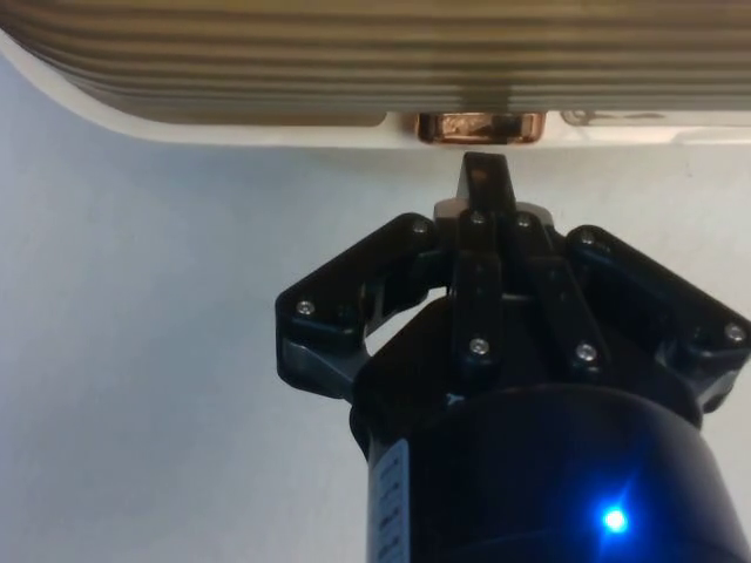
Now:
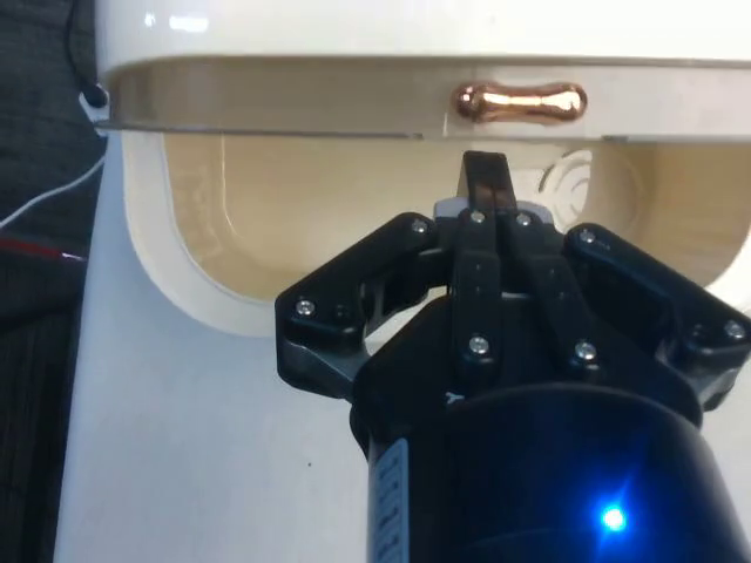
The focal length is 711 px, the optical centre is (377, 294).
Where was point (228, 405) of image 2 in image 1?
[171, 236]
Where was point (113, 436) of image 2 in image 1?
[31, 276]
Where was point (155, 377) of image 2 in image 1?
[73, 201]
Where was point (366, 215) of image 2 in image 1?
out of view
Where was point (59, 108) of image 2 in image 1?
out of view
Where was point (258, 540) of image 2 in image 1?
[223, 394]
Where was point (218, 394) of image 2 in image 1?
[158, 223]
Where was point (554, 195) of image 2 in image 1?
out of view
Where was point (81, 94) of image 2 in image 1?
out of view
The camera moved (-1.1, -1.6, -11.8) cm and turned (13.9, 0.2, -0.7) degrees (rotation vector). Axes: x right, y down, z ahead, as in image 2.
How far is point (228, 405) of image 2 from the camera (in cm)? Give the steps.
Same point in image 1: (171, 236)
Lens distortion: small
Without the rotation = (171, 236) rotated by (-13.9, -0.2, 0.7) degrees = (166, 407)
Disparity in x = 166 − 228 = -62 px
Pixels from centre = 166 − 377 = -211 px
Depth = (focal length × move right − pixels from centre × move ahead) ÷ disparity = (711 × (-1.1) − (-211) × (-11.8)) ÷ (-62) = (-782.1 − 2489.8) ÷ (-62) = -3271.9 ÷ (-62) = 52.8 cm
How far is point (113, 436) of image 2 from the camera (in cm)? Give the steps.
Same point in image 1: (31, 276)
Lens distortion: small
Without the rotation = (31, 276) rotated by (-13.9, -0.2, 0.7) degrees = (19, 447)
Disparity in x = 19 − 113 = -94 px
Pixels from centre = 19 − 377 = -358 px
Depth = (focal length × move right − pixels from centre × move ahead) ÷ disparity = (711 × (-1.1) − (-358) × (-11.8)) ÷ (-94) = (-782.1 − 4224.4) ÷ (-94) = -5006.5 ÷ (-94) = 53.3 cm
